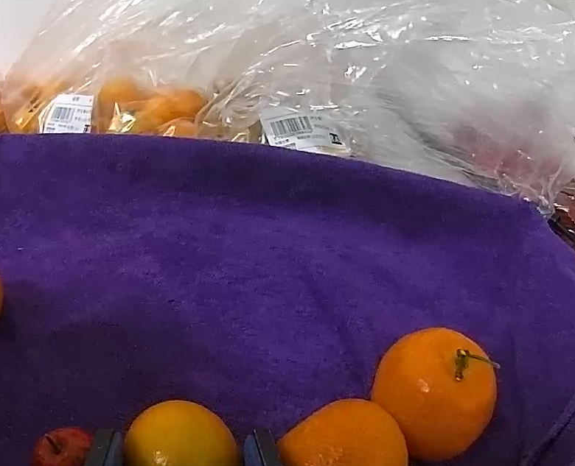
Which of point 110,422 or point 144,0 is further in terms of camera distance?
point 144,0

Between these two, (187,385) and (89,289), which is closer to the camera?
(187,385)

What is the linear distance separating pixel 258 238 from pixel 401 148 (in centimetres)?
9.9

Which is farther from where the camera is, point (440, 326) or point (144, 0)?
point (144, 0)

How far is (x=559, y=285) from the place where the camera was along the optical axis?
0.610 feet

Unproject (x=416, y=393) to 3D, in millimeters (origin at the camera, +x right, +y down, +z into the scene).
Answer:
(40, 45, 126)

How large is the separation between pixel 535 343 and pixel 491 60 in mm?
135

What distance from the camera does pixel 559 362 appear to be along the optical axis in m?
0.16

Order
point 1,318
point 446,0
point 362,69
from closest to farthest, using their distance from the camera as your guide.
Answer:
point 1,318 < point 446,0 < point 362,69

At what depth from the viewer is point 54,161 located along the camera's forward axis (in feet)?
0.78

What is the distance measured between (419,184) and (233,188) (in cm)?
9.8

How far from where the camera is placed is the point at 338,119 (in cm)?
25.4

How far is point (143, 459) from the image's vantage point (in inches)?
3.79

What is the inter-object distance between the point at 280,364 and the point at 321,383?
0.057 ft

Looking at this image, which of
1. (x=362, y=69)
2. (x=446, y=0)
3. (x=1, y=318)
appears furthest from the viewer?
(x=362, y=69)

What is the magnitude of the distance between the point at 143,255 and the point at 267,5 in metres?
0.19

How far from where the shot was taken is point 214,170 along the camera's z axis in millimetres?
240

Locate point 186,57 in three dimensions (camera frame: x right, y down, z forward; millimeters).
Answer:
(-63, -125, 296)

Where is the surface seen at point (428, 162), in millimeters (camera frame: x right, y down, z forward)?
(83, -43, 256)

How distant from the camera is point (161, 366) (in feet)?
0.52

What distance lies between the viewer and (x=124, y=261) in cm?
20.3

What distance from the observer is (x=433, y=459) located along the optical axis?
12.7cm

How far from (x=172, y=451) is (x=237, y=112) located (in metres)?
0.22
